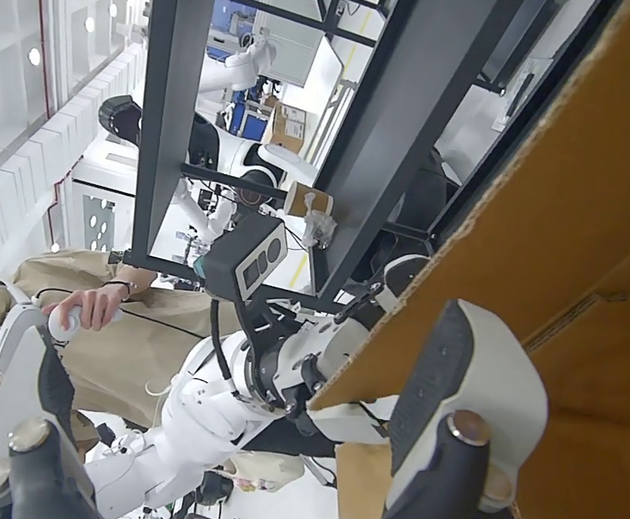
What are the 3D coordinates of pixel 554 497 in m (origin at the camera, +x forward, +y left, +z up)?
(0.207, -0.127, -0.127)

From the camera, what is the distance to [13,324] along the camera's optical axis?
65.5 cm

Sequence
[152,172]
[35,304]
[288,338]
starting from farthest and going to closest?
[35,304], [152,172], [288,338]

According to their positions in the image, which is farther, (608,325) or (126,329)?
(126,329)

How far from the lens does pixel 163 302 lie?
0.795 meters

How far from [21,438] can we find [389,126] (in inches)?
23.77

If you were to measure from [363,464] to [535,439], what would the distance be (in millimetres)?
234

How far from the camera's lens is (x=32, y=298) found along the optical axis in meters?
0.724

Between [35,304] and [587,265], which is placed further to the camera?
[35,304]

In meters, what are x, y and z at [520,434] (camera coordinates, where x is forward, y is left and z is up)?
(0.079, -0.041, -0.035)

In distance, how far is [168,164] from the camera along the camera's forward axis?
1.812ft

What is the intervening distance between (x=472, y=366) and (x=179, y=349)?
0.754 metres

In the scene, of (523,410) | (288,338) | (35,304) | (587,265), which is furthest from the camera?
(35,304)

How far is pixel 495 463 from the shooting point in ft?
0.257

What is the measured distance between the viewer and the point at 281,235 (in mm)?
275

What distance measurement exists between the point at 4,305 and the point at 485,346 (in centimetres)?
93.2

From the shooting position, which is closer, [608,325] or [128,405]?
[608,325]

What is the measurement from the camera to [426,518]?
0.061 meters

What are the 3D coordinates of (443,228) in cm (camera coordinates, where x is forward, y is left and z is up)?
(84.4, -26.3, 5.3)

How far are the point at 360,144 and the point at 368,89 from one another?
0.111 m

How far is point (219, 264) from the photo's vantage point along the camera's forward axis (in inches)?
9.53

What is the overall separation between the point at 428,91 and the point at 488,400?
0.504m

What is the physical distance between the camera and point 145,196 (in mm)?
495
